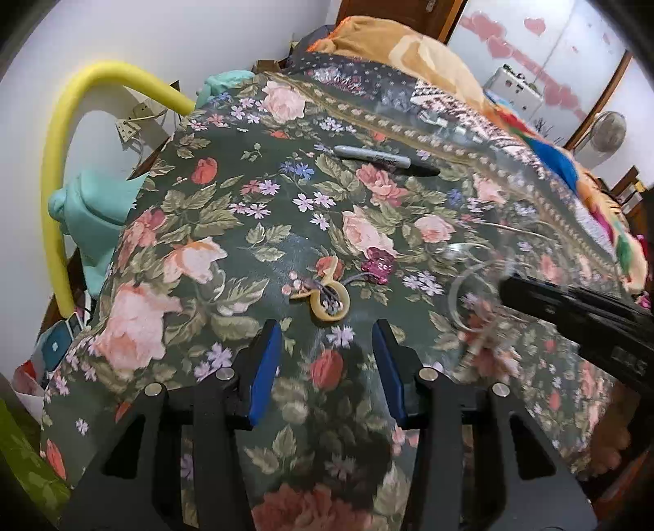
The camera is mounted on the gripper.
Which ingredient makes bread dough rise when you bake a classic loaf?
Yeast
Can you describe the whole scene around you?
My black gripper fingers are over a bed-like surface covered in a dark green cloth with pink and peach flowers. A marker and a small item with yellowish loops lie on the cloth, and colourful fabric is bunched up at the far end. A curved yellow tube and some teal fabric are on the left by a pale wall with an electrical outlet, and heart decorations are visible in the background.
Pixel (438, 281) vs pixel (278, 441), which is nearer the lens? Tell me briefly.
It looks like pixel (278, 441) is nearer.
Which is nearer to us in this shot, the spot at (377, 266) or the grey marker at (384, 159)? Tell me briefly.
The spot at (377, 266), it seems.
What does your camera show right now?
It shows a dark green floral cloth with a marker and a small ring-shaped item on it, with black gripper jaws reaching in from the edges.
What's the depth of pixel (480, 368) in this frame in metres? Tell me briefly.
Pixel (480, 368) sits about 0.126 metres away.
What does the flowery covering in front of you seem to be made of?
It seems to be made of printed fabric.
